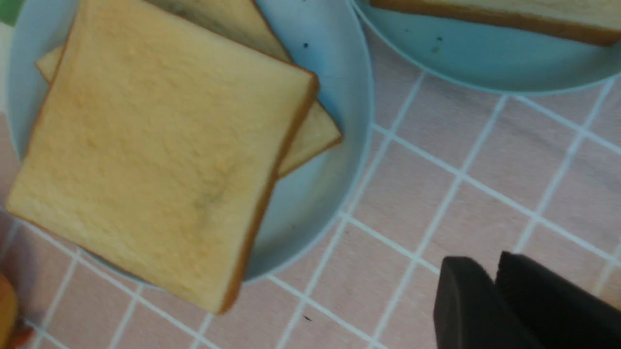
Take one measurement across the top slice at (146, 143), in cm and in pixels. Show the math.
Real span ≈ 12.5 cm
Edge pixels: (44, 103), (270, 193)
Span in pixels = sqrt((270 - 44)^2 + (193 - 103)^2) = 243 px
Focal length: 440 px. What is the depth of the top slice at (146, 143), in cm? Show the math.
Distance from the camera = focal length * real span / span in pixels = 440 * 12.5 / 243 = 22.6 cm
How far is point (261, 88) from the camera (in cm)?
20.8
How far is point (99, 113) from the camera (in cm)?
21.9
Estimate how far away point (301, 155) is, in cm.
22.2
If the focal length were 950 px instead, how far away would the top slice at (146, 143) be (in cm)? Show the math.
Distance from the camera = focal length * real span / span in pixels = 950 * 12.5 / 243 = 48.9 cm
